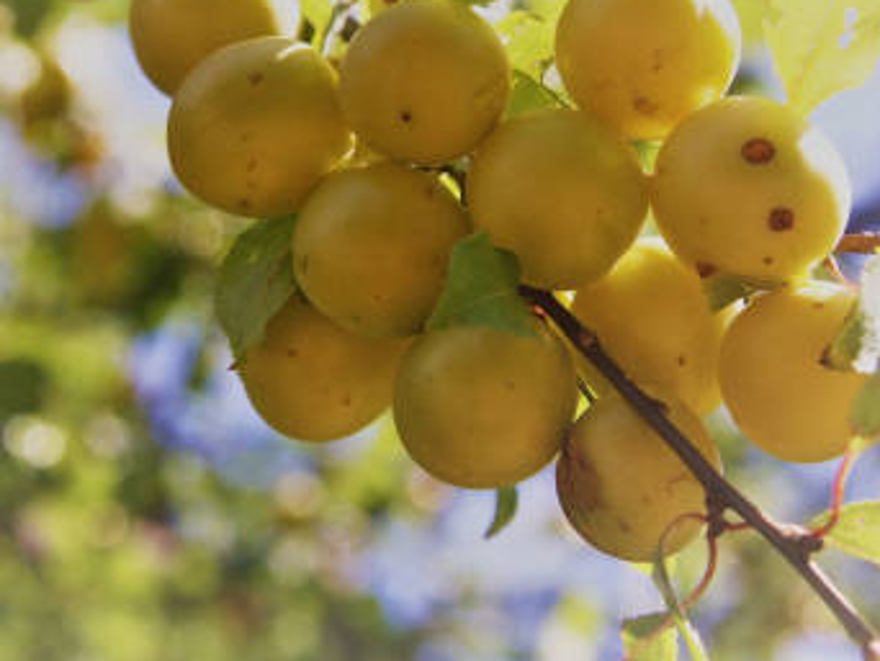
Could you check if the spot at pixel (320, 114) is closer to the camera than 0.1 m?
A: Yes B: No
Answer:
B
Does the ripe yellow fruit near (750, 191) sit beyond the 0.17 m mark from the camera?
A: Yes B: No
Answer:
A
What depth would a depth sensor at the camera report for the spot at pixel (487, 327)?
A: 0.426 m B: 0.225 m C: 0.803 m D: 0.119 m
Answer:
B
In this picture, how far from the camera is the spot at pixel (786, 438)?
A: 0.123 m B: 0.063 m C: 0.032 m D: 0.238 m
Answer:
D
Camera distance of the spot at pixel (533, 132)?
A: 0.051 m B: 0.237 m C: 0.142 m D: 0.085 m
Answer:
B
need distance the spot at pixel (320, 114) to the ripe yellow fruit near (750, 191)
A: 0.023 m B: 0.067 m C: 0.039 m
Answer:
B
